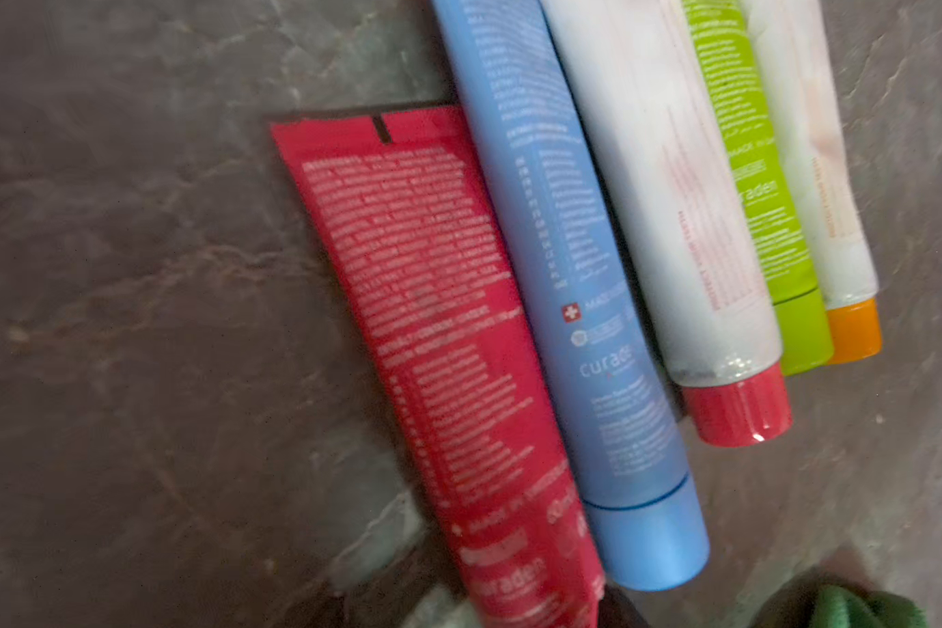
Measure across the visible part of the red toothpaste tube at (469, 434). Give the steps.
True span ≈ 3.3 cm
Opposite edges: (413, 458), (550, 401)
Span in pixels = sqrt((550 - 413)^2 + (458 - 401)^2) = 148 px
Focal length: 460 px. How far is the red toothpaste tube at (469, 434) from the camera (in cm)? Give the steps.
Depth = focal length * true span / span in pixels = 460 * 3.3 / 148 = 10.3 cm
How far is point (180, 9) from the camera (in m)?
0.085
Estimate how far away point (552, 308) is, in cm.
10.3
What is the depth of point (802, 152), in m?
0.156
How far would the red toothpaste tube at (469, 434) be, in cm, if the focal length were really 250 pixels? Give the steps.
Depth = focal length * true span / span in pixels = 250 * 3.3 / 148 = 5.6 cm
